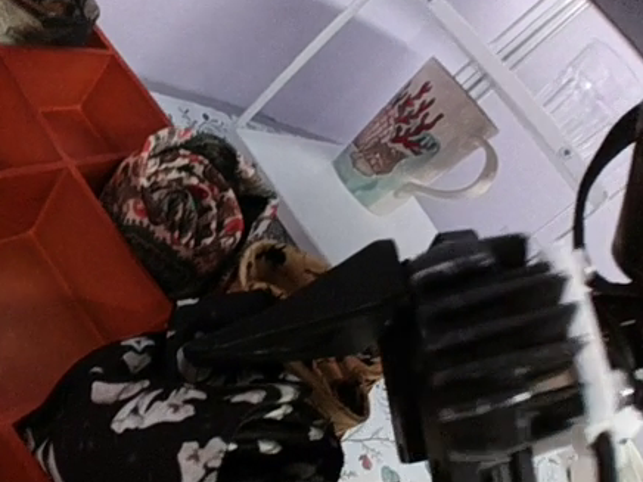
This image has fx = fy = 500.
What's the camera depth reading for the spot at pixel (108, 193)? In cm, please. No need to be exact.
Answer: 21
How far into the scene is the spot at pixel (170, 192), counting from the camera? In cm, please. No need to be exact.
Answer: 24
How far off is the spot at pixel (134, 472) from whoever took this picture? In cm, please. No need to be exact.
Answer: 10
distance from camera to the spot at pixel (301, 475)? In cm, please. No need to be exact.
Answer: 15
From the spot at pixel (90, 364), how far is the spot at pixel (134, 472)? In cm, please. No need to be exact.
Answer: 4
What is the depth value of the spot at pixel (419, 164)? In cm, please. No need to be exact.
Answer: 43
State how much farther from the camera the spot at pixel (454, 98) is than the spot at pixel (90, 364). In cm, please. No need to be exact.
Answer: 27
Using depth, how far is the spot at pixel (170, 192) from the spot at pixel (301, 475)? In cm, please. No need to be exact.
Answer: 15
